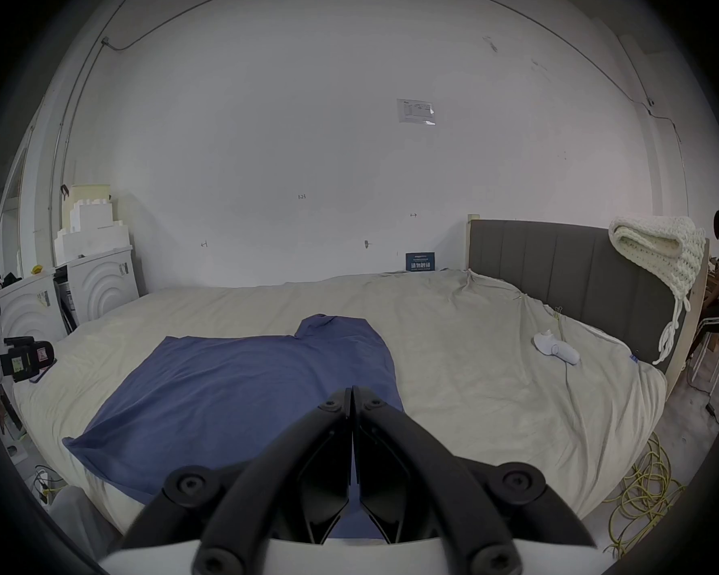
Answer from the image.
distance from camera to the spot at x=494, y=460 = 0.220 m
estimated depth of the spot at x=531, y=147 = 1.111 m
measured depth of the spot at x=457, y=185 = 1.184 m
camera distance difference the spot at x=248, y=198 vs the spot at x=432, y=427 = 0.826 m
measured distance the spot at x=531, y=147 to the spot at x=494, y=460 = 1.822 m
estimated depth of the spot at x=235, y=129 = 0.999 m
